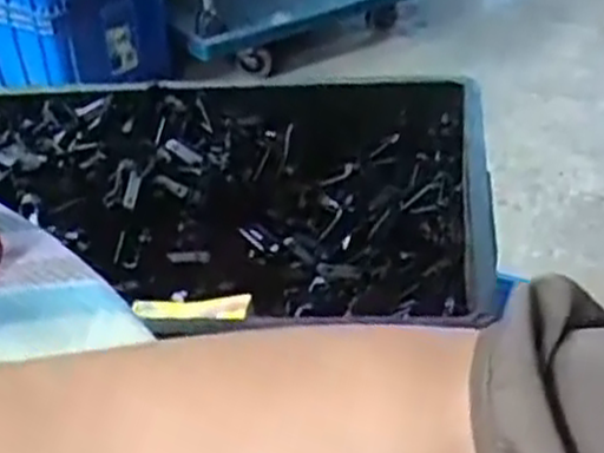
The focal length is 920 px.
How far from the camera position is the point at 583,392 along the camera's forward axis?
0.274 m

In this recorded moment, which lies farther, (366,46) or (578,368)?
(366,46)

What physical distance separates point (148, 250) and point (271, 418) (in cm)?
61.1

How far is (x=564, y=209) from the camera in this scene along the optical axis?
1975 millimetres

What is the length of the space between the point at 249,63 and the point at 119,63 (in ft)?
1.255

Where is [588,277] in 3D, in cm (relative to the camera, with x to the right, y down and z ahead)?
(57.4, 10.3, 184.9)

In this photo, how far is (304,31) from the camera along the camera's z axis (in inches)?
101.19

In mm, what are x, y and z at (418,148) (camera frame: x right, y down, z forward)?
(126, -85, 995)

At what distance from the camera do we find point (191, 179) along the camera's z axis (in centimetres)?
96.3

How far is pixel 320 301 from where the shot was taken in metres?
0.863

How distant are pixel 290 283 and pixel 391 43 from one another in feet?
6.290

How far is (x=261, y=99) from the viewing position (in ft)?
3.302

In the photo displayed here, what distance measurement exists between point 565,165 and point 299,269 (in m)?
1.297

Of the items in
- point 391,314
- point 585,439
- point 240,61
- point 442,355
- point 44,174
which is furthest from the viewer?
point 240,61

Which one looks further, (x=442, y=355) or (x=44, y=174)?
(x=44, y=174)

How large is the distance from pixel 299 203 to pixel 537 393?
693mm

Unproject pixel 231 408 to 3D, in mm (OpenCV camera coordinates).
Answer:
(-23, 59, 302)

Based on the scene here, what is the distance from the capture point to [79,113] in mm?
1041

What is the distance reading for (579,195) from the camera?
2.006m

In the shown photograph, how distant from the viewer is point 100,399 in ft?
0.988

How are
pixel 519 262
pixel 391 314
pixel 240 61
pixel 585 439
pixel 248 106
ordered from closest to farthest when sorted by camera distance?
1. pixel 585 439
2. pixel 391 314
3. pixel 248 106
4. pixel 519 262
5. pixel 240 61

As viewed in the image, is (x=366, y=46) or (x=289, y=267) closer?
(x=289, y=267)
